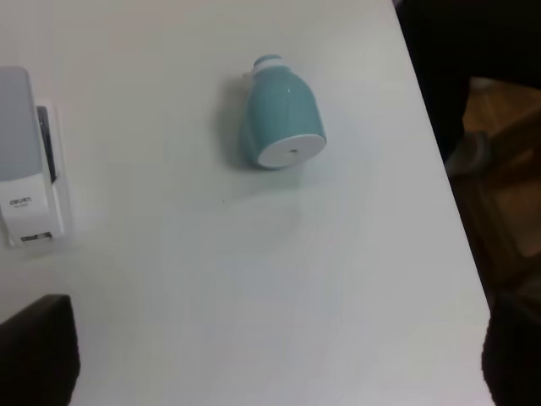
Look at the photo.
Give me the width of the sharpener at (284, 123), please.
around 6.7 cm

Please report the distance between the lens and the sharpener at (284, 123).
around 40.0 cm

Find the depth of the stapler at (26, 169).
around 39.0 cm

